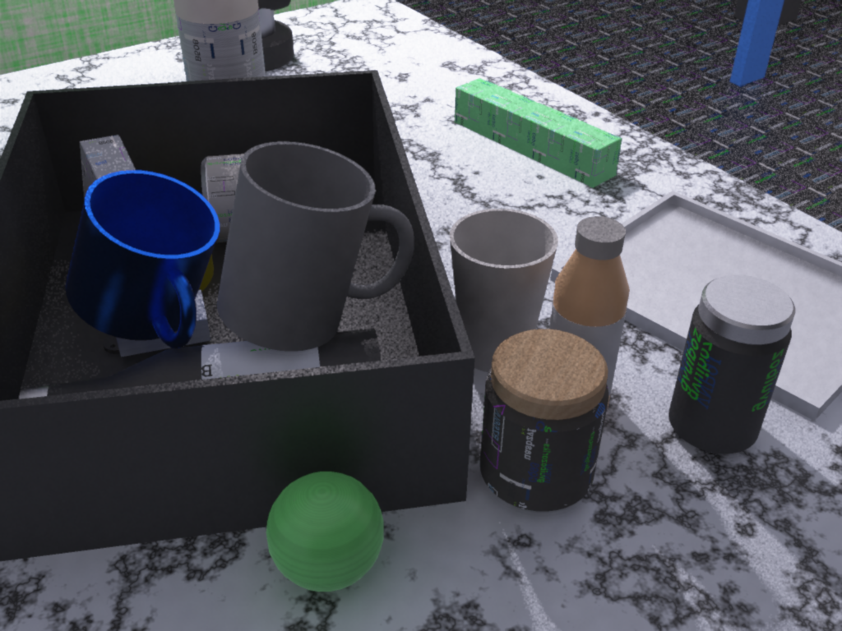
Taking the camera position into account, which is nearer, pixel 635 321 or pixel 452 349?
pixel 452 349

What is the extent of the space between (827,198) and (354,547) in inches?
89.06

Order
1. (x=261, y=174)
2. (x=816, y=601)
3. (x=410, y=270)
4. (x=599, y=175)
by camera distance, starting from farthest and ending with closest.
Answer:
(x=599, y=175)
(x=410, y=270)
(x=261, y=174)
(x=816, y=601)

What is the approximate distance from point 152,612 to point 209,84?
462 mm

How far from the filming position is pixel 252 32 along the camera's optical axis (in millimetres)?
841

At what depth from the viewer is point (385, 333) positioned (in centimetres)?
70.4

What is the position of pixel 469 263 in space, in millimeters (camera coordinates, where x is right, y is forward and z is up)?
(33, 610, 35)

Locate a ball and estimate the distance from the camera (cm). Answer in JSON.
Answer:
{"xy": [325, 531], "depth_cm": 48.4}

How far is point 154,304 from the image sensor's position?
60.5 cm

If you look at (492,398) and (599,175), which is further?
(599,175)

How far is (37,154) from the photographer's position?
0.761m

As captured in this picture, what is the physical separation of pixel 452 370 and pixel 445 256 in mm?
298

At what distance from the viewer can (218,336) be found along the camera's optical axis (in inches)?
27.55

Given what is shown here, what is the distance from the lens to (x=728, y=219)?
0.825m

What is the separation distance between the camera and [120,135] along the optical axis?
80.3 cm

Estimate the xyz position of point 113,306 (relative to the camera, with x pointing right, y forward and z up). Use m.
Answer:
(-0.203, 0.601, 0.006)

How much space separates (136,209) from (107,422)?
21.2 cm

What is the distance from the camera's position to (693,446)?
61.7 centimetres
